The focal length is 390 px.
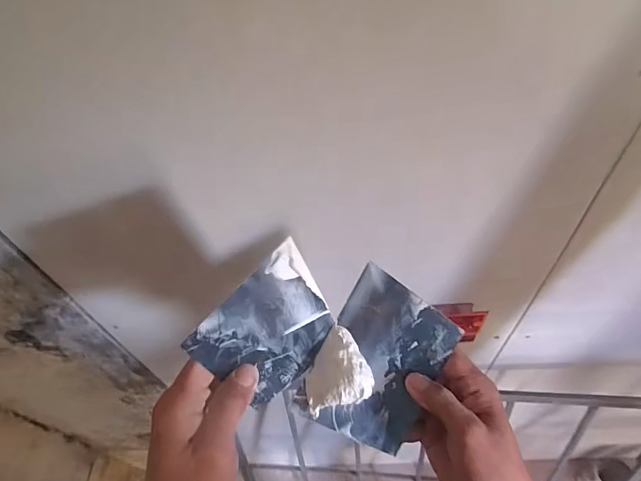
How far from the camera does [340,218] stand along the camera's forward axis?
17.35 inches

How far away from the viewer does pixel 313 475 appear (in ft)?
4.027

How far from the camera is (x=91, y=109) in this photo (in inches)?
16.72

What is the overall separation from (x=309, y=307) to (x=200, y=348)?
0.295 feet

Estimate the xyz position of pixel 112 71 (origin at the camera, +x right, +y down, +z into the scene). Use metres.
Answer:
(-0.232, -0.188, 0.434)

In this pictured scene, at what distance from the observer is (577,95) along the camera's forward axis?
29.5 cm

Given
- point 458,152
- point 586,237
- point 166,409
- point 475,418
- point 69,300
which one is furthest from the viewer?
point 69,300

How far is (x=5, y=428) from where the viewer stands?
2.763ft

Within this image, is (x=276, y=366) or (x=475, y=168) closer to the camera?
(x=276, y=366)

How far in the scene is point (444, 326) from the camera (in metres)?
0.333

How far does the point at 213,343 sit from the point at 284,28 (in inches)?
17.23

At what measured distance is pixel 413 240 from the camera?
42.4 cm

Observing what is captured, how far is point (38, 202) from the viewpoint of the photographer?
1.336 ft

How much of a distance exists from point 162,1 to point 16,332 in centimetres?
50.3

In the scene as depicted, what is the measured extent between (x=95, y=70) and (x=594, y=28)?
0.463 m

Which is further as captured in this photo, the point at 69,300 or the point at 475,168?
the point at 69,300

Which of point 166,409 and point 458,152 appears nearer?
point 166,409

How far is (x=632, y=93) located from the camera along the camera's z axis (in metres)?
0.292

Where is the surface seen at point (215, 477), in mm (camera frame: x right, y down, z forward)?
(-67, 150, 247)

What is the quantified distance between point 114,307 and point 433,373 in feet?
1.444

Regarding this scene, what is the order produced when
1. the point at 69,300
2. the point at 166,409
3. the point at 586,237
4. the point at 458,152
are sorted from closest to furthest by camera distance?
the point at 166,409 < the point at 458,152 < the point at 586,237 < the point at 69,300

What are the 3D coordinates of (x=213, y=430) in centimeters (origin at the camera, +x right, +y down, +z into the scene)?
(-7.0, 12.4, 25.5)

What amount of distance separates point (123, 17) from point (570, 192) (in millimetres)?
502
